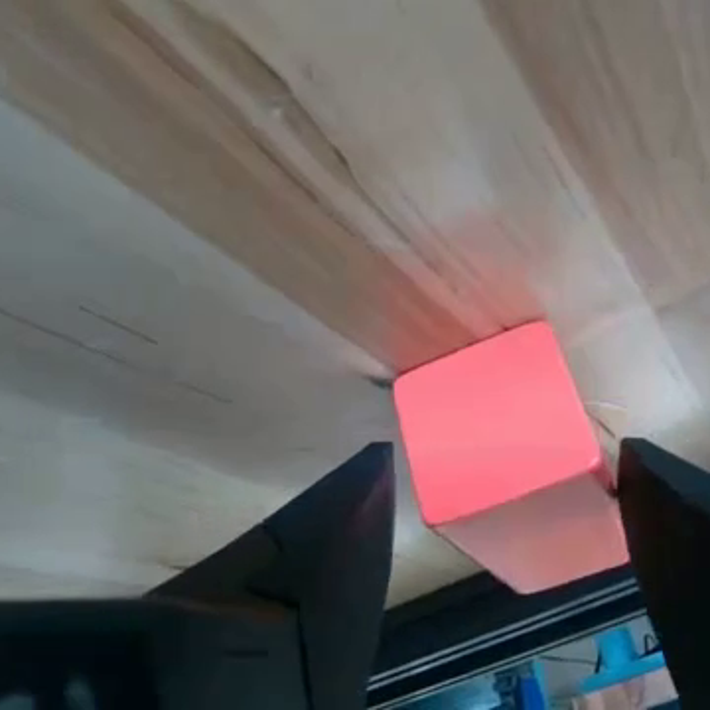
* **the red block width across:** 3 centimeters.
